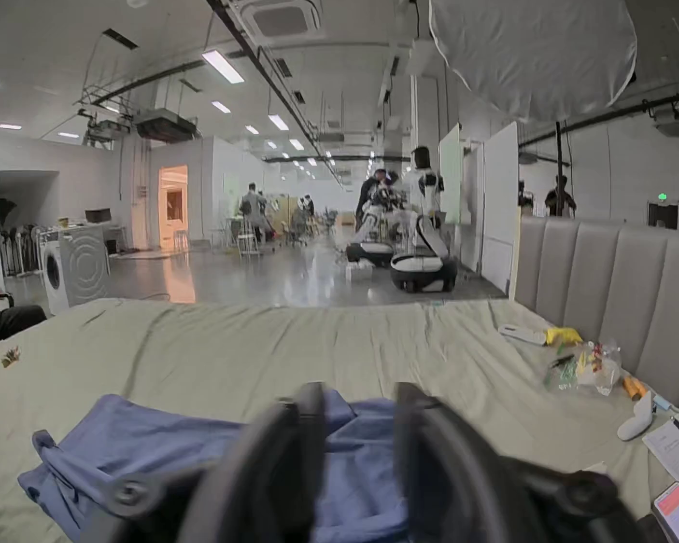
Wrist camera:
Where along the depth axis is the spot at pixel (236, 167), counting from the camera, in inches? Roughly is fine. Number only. 282
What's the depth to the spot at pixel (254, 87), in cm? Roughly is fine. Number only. 589
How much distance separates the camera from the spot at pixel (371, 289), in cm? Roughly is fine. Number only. 303
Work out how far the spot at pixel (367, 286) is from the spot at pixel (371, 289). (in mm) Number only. 147
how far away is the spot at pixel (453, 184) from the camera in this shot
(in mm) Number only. 3603
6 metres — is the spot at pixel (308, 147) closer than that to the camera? No
